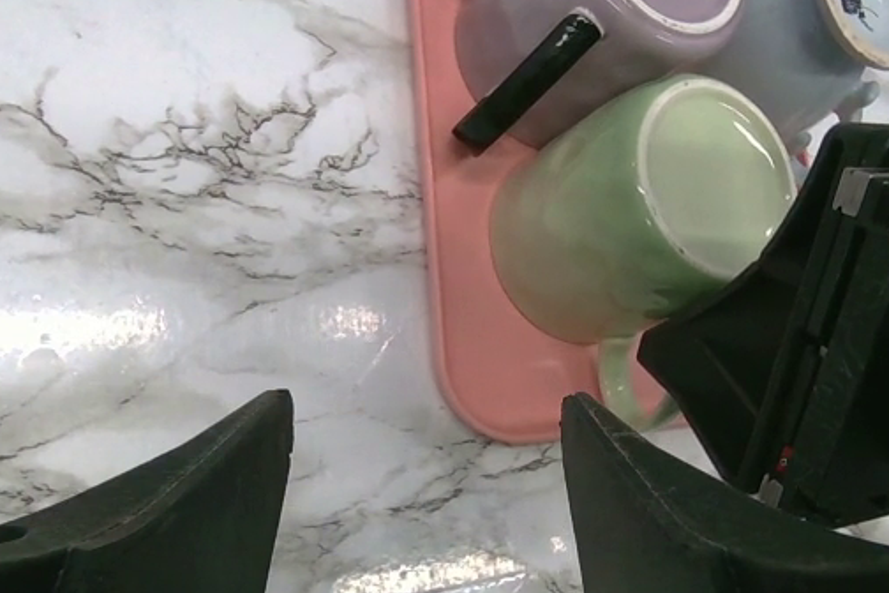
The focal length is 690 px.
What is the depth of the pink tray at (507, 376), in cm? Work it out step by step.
True span: about 19.1 cm
Opposite edges: (409, 3), (538, 441)
Apparent span = sqrt((538 - 409)^2 + (441 - 3)^2) = 457 px
Depth = focal length * true span / apparent span = 690 * 19.1 / 457 = 28.8 cm
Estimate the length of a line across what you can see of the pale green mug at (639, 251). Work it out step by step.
True span: about 11.2 cm
Opposite edges: (551, 333), (774, 127)
Apparent span = sqrt((774 - 551)^2 + (333 - 127)^2) = 304 px
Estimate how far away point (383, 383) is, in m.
0.267
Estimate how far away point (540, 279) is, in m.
0.269
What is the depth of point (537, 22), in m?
0.245
